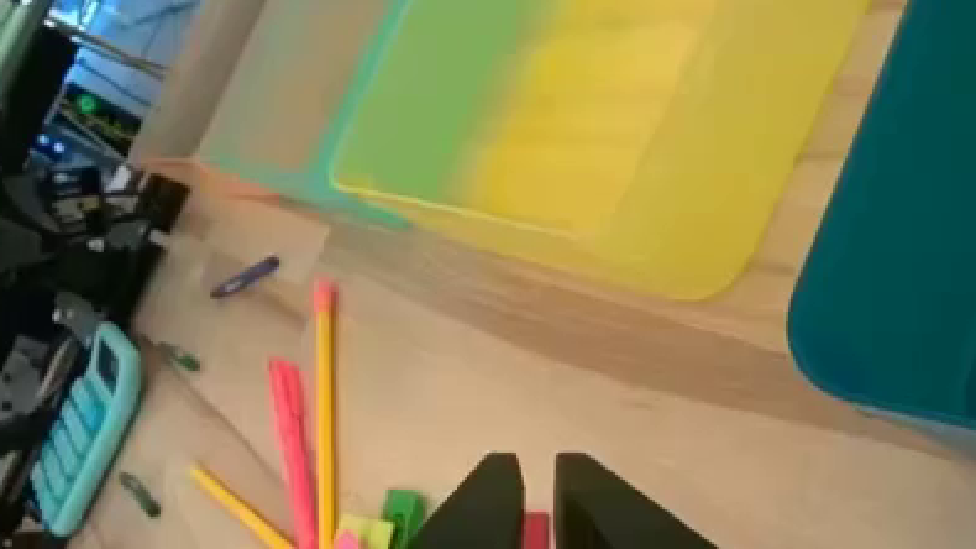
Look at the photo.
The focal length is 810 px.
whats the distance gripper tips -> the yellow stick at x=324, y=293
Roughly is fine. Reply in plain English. The separation between the fingertips and the yellow stick at x=324, y=293 measures 36 cm.
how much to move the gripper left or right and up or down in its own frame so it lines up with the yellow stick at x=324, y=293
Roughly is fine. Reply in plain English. In the tool frame, pointing the fingers straight at the yellow stick at x=324, y=293 calls for a shift of 9 cm left and 8 cm down.
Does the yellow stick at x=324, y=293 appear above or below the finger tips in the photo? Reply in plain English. The yellow stick at x=324, y=293 appears above the finger tips in the photo.
